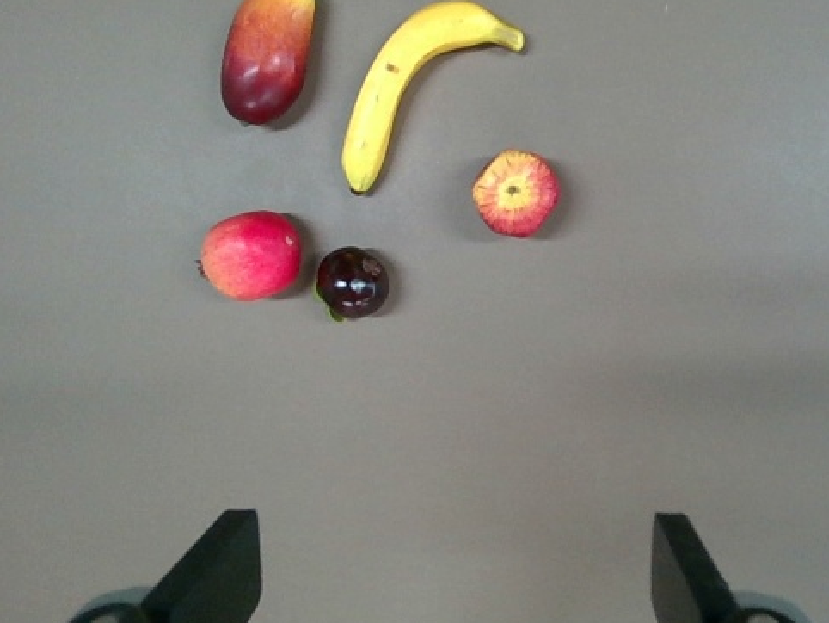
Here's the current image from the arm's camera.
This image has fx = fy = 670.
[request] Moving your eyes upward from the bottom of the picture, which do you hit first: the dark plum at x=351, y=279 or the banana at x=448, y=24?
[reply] the dark plum
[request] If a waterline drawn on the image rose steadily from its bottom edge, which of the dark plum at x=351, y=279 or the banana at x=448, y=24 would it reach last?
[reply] the banana
